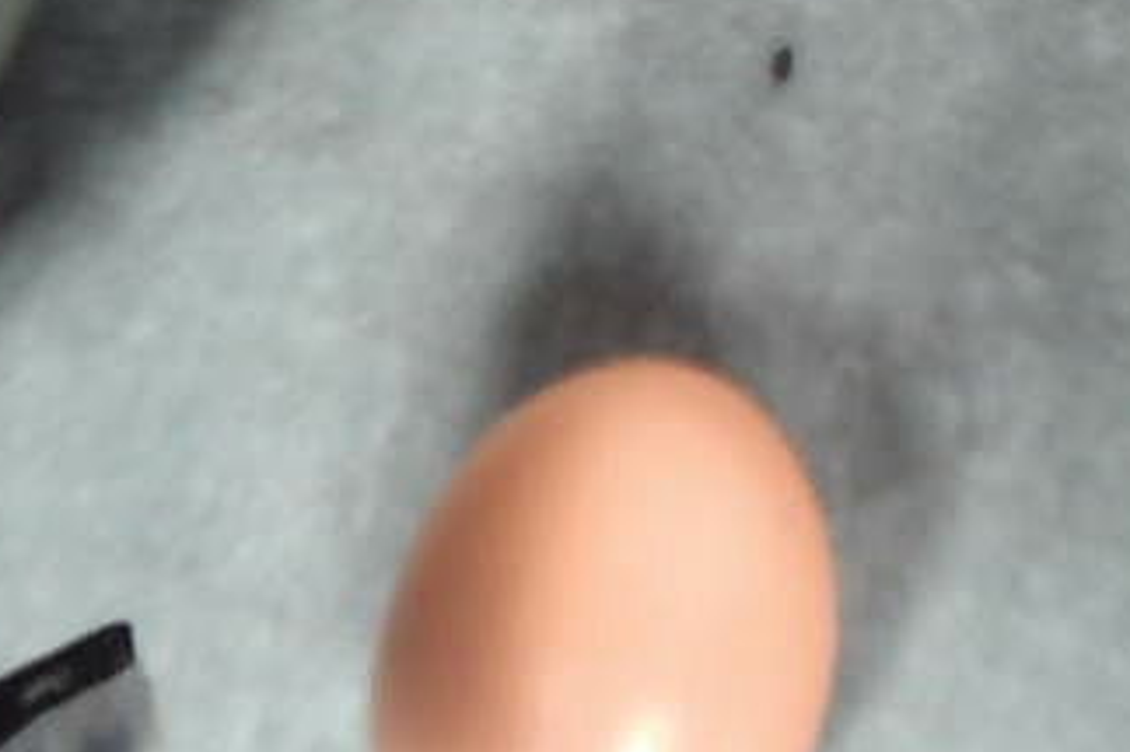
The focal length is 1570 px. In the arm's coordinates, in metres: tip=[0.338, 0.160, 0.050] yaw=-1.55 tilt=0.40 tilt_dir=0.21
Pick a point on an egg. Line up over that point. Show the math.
Egg: at (610, 662)
Spot straight below the gripper: (706, 655)
Gap right in the picture ≈ -0.009 m
Gap up in the picture ≈ -0.001 m
Picture right, in the arm's axes = (cos(yaw), sin(yaw)) = (cos(-1.55), sin(-1.55)) = (0.021, -1.000)
Picture up, in the arm's axes = (-sin(yaw), cos(yaw)) = (1.000, 0.021)
Move = gap right × picture right + gap up × picture up = -0.009 × (0.021, -1.000) + (-0.001) × (1.000, 0.021) = (-0.001, 0.009) m
New position = tip + move = (0.338, 0.160) + (-0.001, 0.009) = (0.337, 0.169) m
Distance to move = √((-0.001)² + 0.009²) = 0.009 m
Already lined up (within 0.02 m)? 0.009 < 0.02, so yes
